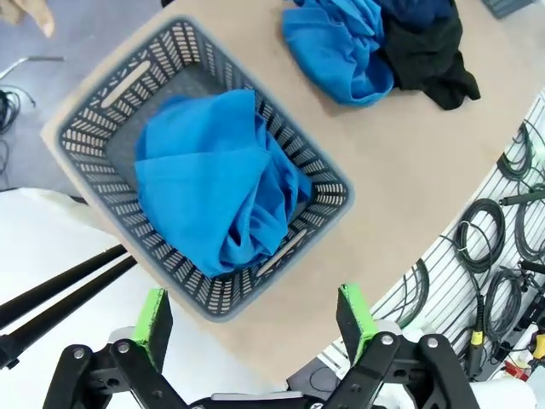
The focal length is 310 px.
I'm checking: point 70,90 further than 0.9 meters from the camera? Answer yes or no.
yes
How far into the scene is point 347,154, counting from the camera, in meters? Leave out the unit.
0.457
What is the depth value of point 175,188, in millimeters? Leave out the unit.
304
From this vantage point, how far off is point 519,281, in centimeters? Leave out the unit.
65.7
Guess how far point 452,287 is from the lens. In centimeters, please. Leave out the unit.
64.5
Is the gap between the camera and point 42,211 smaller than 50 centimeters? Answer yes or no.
no
